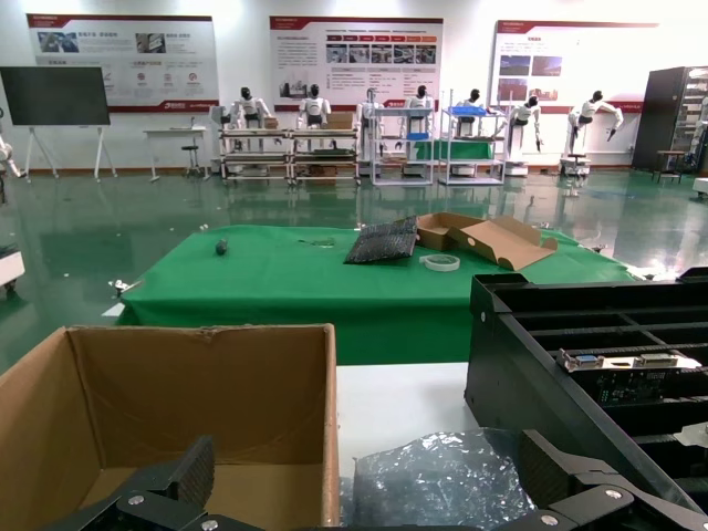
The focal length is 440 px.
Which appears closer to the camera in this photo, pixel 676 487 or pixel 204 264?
pixel 676 487

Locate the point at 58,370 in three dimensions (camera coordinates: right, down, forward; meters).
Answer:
(-0.256, 0.093, 0.374)

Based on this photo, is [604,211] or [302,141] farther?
[302,141]

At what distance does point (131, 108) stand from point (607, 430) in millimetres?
8329

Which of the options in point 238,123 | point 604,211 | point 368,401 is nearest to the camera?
point 368,401

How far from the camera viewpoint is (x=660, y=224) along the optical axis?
4.758 metres

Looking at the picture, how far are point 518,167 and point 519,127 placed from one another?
0.667 m

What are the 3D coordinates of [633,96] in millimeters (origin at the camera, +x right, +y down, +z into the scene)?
(4920, -2912, 7484)

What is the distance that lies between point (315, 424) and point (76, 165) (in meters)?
8.581

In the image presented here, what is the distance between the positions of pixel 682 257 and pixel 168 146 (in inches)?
280.14

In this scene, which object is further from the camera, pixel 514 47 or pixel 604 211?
pixel 514 47

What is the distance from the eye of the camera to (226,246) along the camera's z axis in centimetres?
121.7

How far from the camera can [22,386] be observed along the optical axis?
0.338 meters

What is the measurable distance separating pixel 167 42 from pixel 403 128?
4030mm

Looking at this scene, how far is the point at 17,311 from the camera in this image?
2.632m

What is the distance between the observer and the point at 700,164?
6.808 meters

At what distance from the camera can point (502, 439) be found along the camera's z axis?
42.7 cm

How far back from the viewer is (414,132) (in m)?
6.855

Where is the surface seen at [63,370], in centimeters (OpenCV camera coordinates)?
(-25.5, 9.4, 38.2)

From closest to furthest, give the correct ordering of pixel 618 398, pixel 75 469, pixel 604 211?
1. pixel 618 398
2. pixel 75 469
3. pixel 604 211

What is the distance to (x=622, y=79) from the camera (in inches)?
290.59

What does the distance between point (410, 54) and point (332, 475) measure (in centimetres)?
790.6

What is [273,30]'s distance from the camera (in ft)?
22.893
